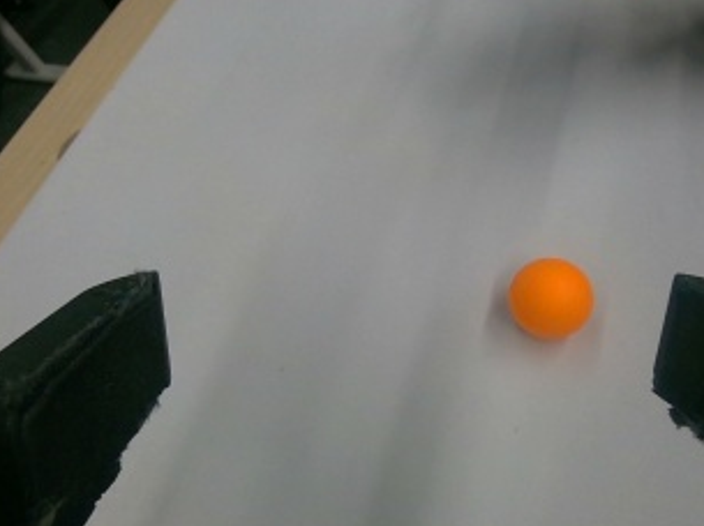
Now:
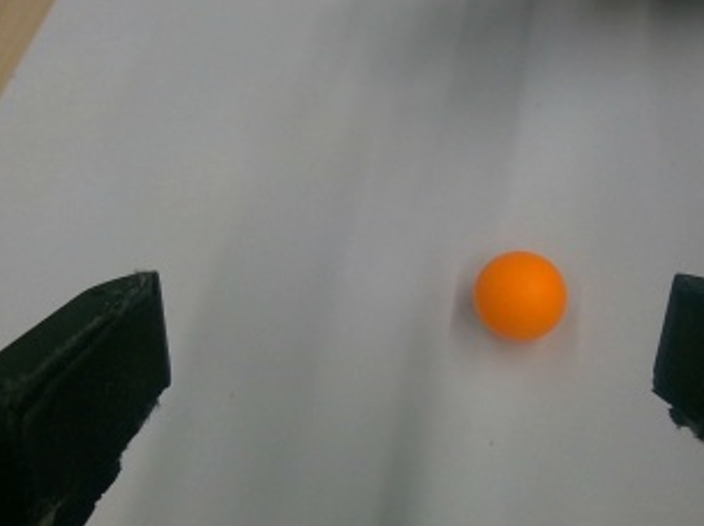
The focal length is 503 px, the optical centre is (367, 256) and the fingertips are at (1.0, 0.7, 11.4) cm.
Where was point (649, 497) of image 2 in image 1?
[659, 492]
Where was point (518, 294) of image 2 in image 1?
[548, 296]
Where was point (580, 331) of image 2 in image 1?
[605, 333]
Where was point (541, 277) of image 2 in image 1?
[570, 282]
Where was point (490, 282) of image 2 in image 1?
[524, 284]
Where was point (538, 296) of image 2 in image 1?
[567, 299]
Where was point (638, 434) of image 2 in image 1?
[651, 434]
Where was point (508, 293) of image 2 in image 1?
[539, 295]
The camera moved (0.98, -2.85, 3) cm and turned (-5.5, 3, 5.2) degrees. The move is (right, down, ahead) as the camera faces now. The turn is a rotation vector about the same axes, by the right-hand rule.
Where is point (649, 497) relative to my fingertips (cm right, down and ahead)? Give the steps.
Match in image 1: (659, 492)
Lens distortion: small
With the camera's turn undone = (659, 492) rotated by (5.5, -3, -5.2) degrees = (632, 406)
Disparity in y = 406 − 497 = -91 px
Pixels from centre = 406 − 256 = 150 px
Depth = (focal length × move down − pixels from centre × move ahead) ÷ disparity = (503 × (-2.85) − 150 × 3) ÷ (-91) = (-1433.55 − 450) ÷ (-91) = -1883.55 ÷ (-91) = 20.7 cm
Right of the camera ≈ 11.8 cm
Down from the camera ≈ 10.0 cm
From the fingertips = (right, down, depth) − fingertips = (11.8, 10.0, 20.7) − (1.0, 0.7, 11.4) = (10.8, 9.3, 9.3) cm
Between the fingers? no
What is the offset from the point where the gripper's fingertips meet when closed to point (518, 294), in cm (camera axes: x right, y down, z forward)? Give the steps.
Match in image 1: (548, 296)
Lens distortion: small
With the camera's turn undone = (548, 296) rotated by (5.5, -3, -5.2) degrees = (519, 232)
Disparity in y = 232 − 294 = -62 px
Pixels from centre = 232 − 256 = -24 px
Depth = (focal length × move down − pixels from centre × move ahead) ÷ disparity = (503 × (-2.85) − (-24) × 3) ÷ (-62) = (-1433.55 − (-72)) ÷ (-62) = -1361.55 ÷ (-62) = 22.0 cm
Right of the camera = (x − centre x) × depth ÷ focal length = (518 − 367) × 22.0 ÷ 503 = 6.6 cm
Down from the camera = (y − centre y) × depth ÷ focal length = (294 − 256) × 22.0 ÷ 503 = 1.7 cm
From the fingertips = (right, down, depth) − fingertips = (6.6, 1.7, 22.0) − (1.0, 0.7, 11.4) = (5.6, 1.0, 10.6) cm
Between the fingers? no
